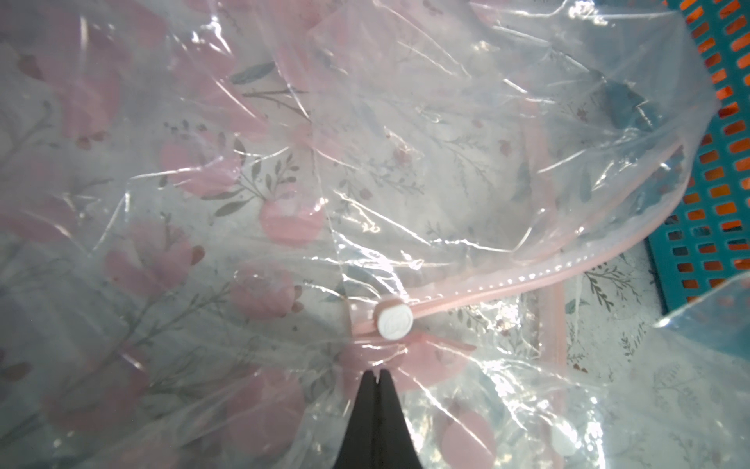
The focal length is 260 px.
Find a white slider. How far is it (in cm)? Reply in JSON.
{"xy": [393, 319], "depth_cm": 11.2}
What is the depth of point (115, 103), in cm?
10.0
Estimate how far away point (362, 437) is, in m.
0.065
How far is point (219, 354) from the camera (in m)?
0.096
